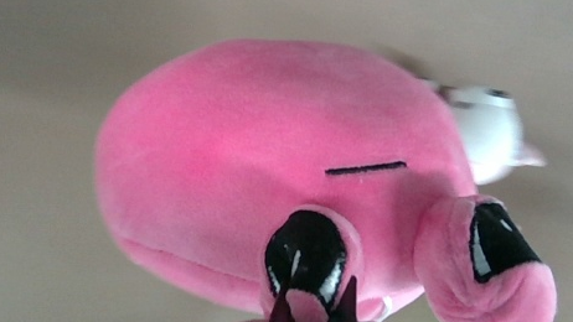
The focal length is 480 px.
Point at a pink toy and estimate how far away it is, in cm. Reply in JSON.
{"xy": [266, 165], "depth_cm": 16.9}
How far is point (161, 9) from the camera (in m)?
0.501
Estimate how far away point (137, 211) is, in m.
0.170
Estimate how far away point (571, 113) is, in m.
0.736
